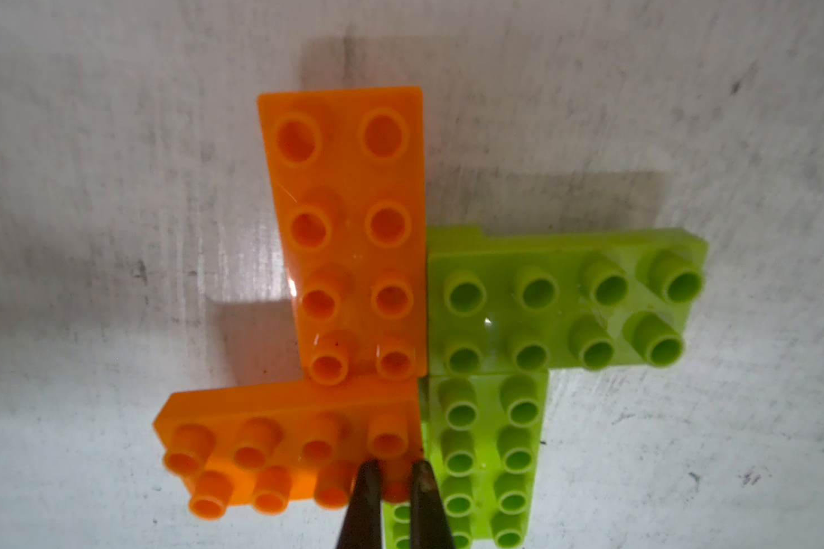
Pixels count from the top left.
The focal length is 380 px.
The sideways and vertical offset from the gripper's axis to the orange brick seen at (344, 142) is 1 cm left and 8 cm up.
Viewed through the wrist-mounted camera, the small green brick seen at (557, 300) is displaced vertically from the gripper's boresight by 4 cm up.
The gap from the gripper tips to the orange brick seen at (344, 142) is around 8 cm.
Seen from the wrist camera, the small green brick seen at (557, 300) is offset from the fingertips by 4 cm right.
